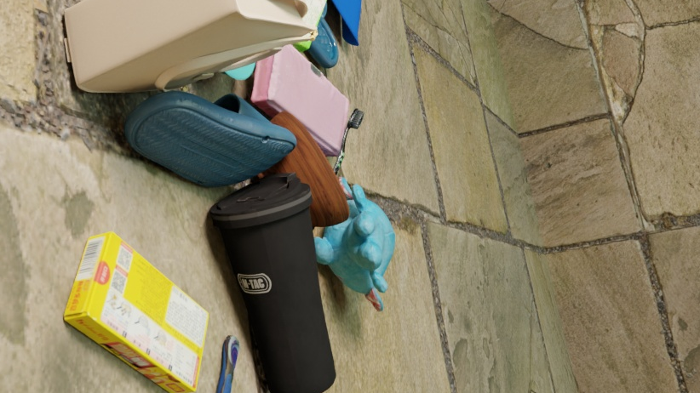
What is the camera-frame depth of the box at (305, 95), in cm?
101.2
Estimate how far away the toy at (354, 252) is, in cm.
100.2
